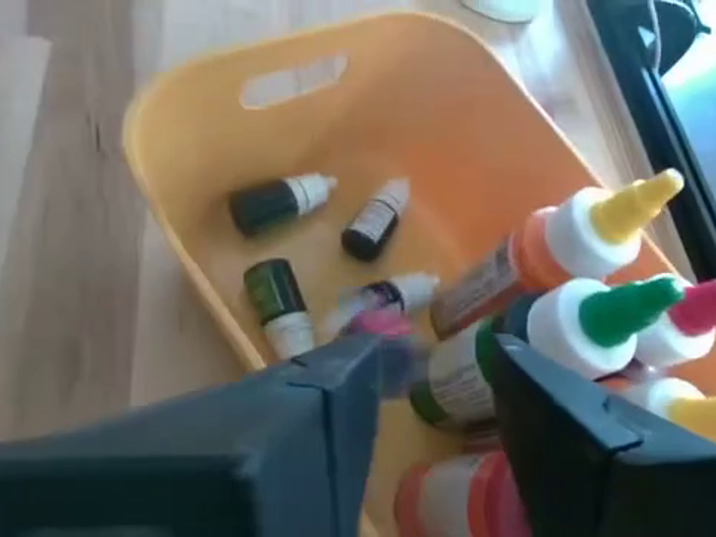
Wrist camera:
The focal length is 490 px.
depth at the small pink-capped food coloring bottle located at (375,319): 19.6 cm
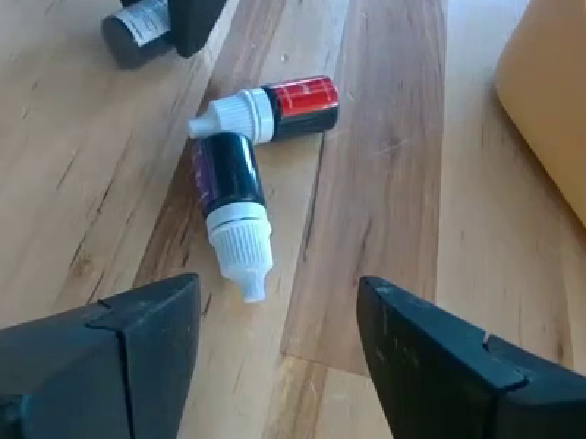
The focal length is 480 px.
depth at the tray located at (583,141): 15.9 cm
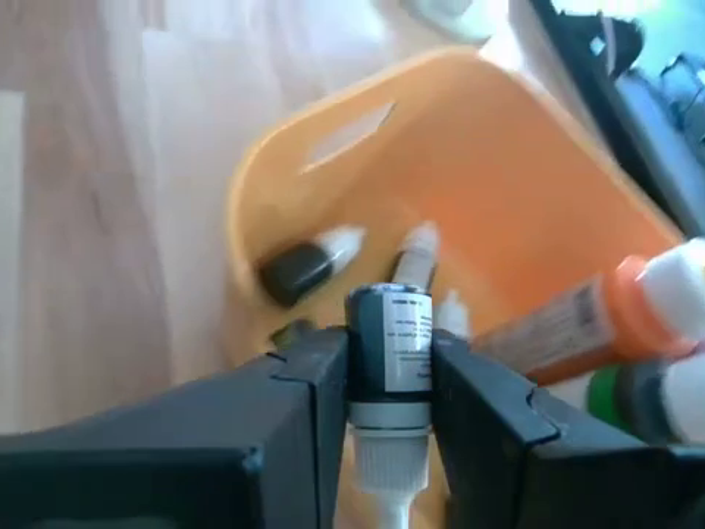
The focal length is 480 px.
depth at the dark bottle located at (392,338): 9.0 cm
